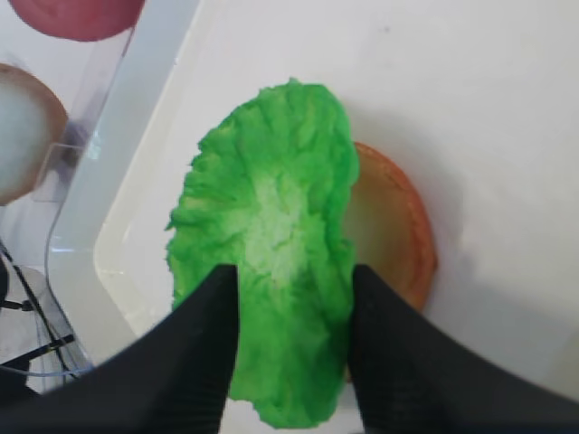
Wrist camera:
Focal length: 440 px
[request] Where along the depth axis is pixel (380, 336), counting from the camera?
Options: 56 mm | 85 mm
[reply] 85 mm
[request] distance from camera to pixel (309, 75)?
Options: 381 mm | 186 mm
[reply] 186 mm
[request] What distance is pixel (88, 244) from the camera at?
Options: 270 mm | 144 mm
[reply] 270 mm
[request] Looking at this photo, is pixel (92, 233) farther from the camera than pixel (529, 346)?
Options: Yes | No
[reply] Yes
